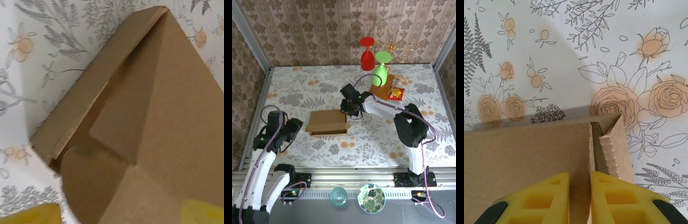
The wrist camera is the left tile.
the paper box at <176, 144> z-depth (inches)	7.3
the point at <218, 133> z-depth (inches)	9.9
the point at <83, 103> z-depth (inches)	8.2
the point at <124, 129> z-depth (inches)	6.7
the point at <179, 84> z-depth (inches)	8.4
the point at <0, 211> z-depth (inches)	8.9
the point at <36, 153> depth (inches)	9.1
